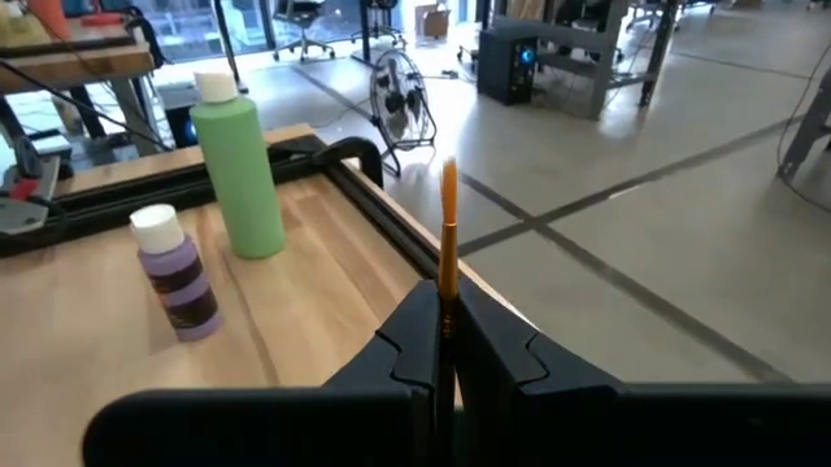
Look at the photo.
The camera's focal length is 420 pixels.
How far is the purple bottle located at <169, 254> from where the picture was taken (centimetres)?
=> 27.0 cm
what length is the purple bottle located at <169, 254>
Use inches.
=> 4.0 in
